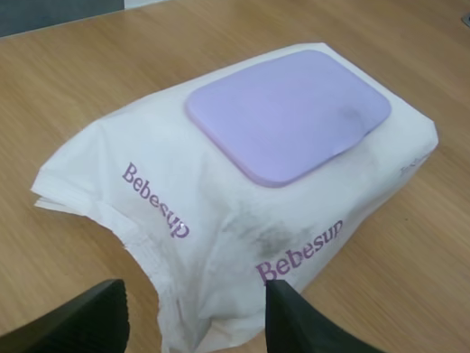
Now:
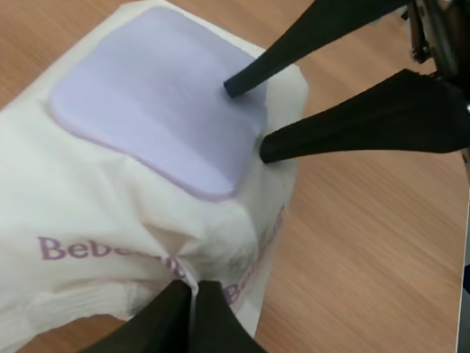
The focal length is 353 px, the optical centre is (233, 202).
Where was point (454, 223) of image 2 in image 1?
out of view
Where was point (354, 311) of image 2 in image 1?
[464, 324]
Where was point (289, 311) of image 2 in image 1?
[396, 311]
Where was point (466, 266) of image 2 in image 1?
out of view
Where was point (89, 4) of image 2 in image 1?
[231, 41]
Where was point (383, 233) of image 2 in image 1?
out of view
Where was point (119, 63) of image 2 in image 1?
[272, 89]
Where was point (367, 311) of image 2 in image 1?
out of view
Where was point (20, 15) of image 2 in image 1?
[182, 53]
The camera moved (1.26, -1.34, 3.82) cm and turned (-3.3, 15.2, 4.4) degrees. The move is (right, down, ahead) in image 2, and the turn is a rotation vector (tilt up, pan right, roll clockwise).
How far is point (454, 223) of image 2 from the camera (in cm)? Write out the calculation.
Match in image 1: out of view, so can't triangulate
Depth ~ 31.6 cm
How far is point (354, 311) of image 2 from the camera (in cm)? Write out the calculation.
Match in image 1: (464, 324)
Lens distortion: small
Without the rotation = (464, 324) rotated by (3.3, -15.2, -4.4) degrees = (352, 276)
Shift in y = 276 - 311 = -35 px
Pixels from centre = 276 - 202 = 74 px
Depth = (focal length * move down - pixels from centre * move ahead) / shift = (353 * (-1.34) - 74 * 3.82) / (-35) = (-473.02 - 282.68) / (-35) = -755.7 / (-35) = 21.6 cm
